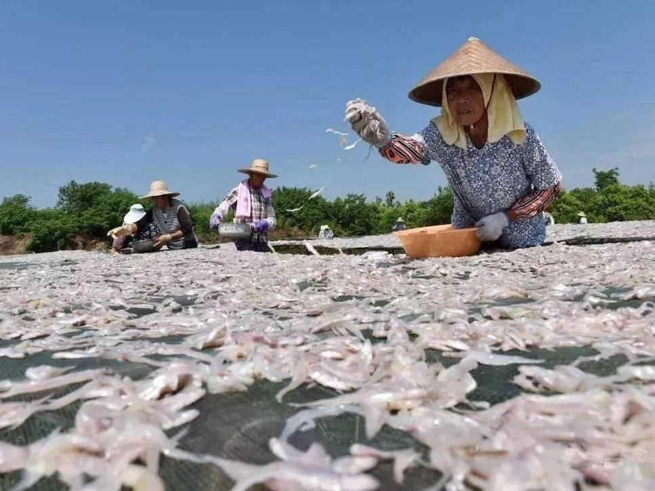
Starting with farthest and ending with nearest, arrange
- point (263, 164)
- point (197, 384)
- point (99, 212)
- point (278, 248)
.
point (99, 212)
point (278, 248)
point (263, 164)
point (197, 384)

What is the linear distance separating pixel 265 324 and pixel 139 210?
30.9 ft

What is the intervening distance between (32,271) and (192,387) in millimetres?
5086

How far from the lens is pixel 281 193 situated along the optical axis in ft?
76.2

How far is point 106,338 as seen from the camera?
1760 mm

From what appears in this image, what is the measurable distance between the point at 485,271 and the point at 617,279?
0.82 m

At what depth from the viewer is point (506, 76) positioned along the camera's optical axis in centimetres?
415

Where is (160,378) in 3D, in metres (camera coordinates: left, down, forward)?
(0.40, 0.32, 1.17)

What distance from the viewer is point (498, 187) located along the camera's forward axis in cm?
428

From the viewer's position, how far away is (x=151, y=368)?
138 cm

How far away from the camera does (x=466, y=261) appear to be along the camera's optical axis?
3964 mm

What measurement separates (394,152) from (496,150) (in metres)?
0.91

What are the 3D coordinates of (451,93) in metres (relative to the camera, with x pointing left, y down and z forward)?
(-1.00, -1.23, 4.04)

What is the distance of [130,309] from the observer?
2.55 m

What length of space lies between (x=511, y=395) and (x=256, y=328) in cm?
95

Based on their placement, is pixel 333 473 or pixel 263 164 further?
pixel 263 164

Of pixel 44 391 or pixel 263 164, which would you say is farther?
pixel 263 164

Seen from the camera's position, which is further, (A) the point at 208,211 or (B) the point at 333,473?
(A) the point at 208,211

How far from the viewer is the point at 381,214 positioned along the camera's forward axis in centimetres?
2478

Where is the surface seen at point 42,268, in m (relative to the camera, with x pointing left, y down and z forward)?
(3.39, 0.27, 5.82)

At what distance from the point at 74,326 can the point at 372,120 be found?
250 cm

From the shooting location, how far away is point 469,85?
4.01m

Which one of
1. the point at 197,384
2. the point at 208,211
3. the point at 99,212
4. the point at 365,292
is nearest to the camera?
the point at 197,384
